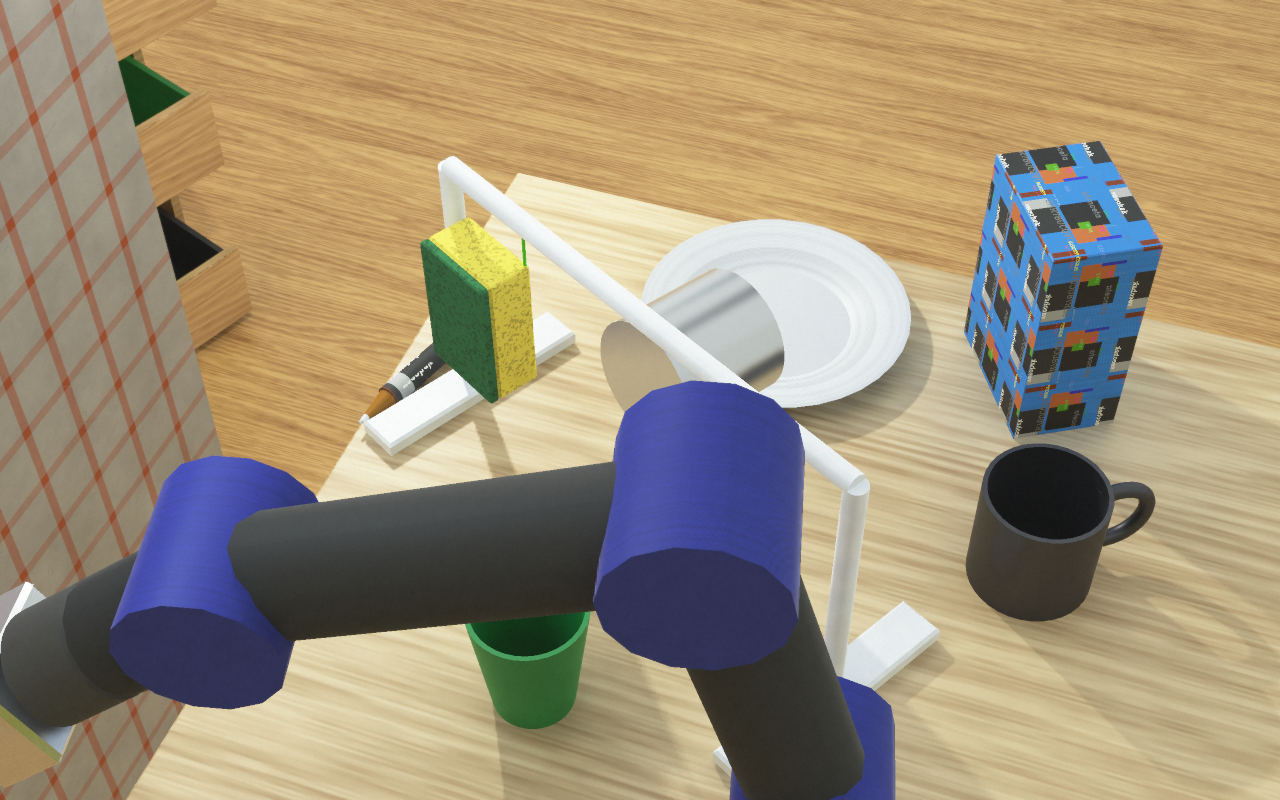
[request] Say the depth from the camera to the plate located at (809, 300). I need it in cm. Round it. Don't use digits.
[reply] one hundred twenty-eight centimetres
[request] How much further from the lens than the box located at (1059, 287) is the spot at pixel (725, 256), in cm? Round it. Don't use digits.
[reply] twenty-one centimetres
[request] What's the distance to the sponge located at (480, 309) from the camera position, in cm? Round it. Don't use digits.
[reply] one hundred six centimetres
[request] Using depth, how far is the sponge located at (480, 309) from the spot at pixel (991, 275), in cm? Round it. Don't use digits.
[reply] thirty-five centimetres
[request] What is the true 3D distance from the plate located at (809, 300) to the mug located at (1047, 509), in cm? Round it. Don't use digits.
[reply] twenty-five centimetres
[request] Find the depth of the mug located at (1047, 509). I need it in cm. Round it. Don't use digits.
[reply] one hundred twelve centimetres
